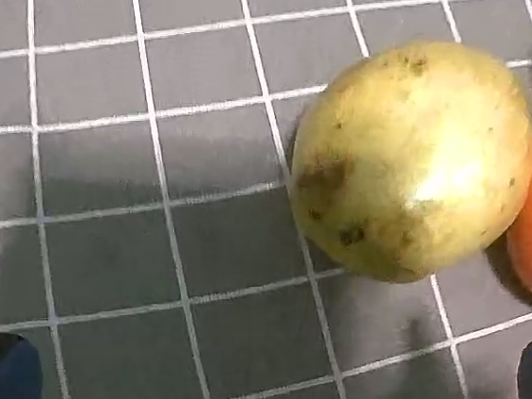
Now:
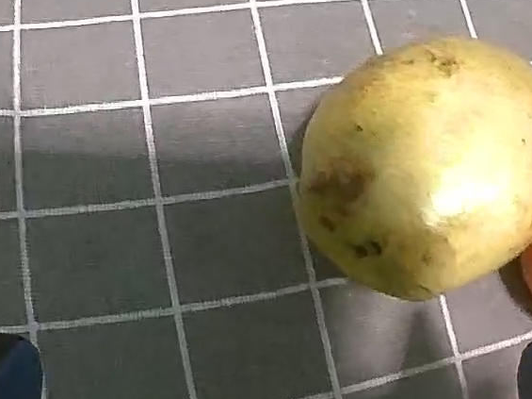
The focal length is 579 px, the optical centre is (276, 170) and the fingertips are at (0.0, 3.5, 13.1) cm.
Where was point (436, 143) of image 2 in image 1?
[409, 135]
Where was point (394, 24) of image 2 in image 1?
[382, 33]
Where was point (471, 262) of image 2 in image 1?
[447, 242]
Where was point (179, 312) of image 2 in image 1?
[188, 305]
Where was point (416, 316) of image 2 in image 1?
[411, 303]
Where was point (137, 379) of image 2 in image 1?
[150, 368]
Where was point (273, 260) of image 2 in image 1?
[274, 256]
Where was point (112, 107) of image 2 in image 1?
[122, 120]
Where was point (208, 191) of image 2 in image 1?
[212, 194]
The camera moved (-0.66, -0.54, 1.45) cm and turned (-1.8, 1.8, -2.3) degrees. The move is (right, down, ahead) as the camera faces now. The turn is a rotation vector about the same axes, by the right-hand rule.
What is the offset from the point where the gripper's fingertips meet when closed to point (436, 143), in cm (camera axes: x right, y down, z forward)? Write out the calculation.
In image 1: (409, 135)
Lens distortion: small
Without the rotation = (409, 135) rotated by (1.8, -1.8, 2.3) degrees = (392, 122)
Parallax in x = 392 - 436 = -44 px
Pixels from centre = 392 - 276 = 116 px
Depth = (focal length * move right - pixels from centre * move ahead) / parallax = (579 * (-0.66) - 116 * 1.45) / (-44) = (-382.14 - 168.2) / (-44) = -550.34 / (-44) = 12.5 cm
Right of the camera = (x - centre x) * depth / focal length = (436 - 276) * 12.5 / 579 = 3.5 cm
Down from the camera = (y - centre y) * depth / focal length = (143 - 170) * 12.5 / 579 = -0.6 cm
Offset = (right, down, depth) - fingertips = (3.5, -0.6, 12.5) - (0.0, 3.5, 13.1) = (3.5, -4.1, -0.6) cm
If I closed now, would that point be between the fingertips? no
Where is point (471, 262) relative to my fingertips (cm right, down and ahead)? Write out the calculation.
In image 1: (447, 242)
Lens distortion: small
Without the rotation = (447, 242) rotated by (1.8, -1.8, 2.3) degrees = (424, 229)
Parallax in x = 424 - 471 = -47 px
Pixels from centre = 424 - 276 = 148 px
Depth = (focal length * move right - pixels from centre * move ahead) / parallax = (579 * (-0.66) - 148 * 1.45) / (-47) = (-382.14 - 214.6) / (-47) = -596.74 / (-47) = 12.7 cm
Right of the camera ≈ 4.5 cm
Down from the camera ≈ 2.1 cm
Offset = (right, down, depth) - fingertips = (4.5, 2.1, 12.7) - (0.0, 3.5, 13.1) = (4.5, -1.4, -0.4) cm
If I closed now, would that point be between the fingertips? maybe
